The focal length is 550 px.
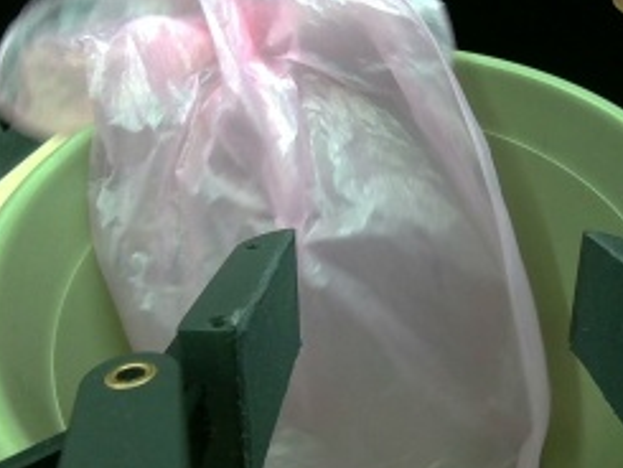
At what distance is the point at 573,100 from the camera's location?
0.720 ft

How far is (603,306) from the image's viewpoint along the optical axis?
89 millimetres

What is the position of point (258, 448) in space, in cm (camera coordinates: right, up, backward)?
(-0.7, -3.0, -7.9)

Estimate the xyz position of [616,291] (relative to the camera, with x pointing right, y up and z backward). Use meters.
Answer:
(0.051, -0.010, -0.085)

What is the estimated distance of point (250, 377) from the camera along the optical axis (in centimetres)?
7.6

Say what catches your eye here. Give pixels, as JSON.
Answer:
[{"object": "bag", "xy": [334, 184]}]

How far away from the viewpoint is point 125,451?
5.6 cm

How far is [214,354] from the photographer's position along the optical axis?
7.2 cm

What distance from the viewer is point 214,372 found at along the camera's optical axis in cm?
7.3

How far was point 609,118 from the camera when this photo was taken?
209 mm

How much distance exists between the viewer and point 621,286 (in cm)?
8.3
